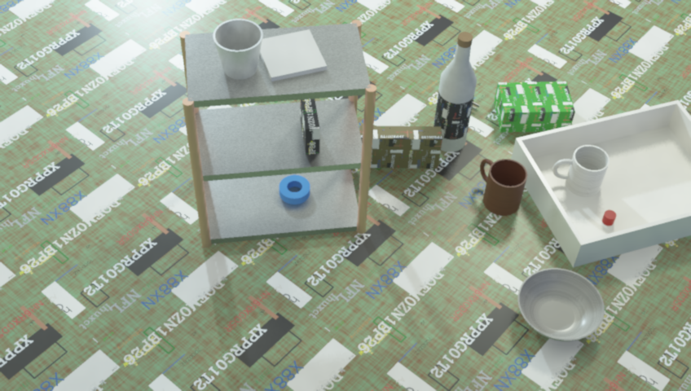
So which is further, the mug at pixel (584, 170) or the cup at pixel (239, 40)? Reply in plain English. That's the mug.
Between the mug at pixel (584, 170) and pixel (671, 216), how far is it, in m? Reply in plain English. Somewhere around 0.22 meters.
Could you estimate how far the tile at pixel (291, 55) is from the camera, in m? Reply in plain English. About 1.73 meters.
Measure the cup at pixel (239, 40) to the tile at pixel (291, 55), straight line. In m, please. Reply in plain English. approx 0.10 meters
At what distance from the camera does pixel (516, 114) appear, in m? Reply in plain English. Approximately 2.16 meters.
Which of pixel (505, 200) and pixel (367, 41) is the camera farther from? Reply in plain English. Pixel (367, 41) is farther.
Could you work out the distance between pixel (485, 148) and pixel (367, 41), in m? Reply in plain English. My estimate is 0.43 meters.
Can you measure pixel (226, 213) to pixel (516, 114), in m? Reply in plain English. Straight line: 0.68 meters.
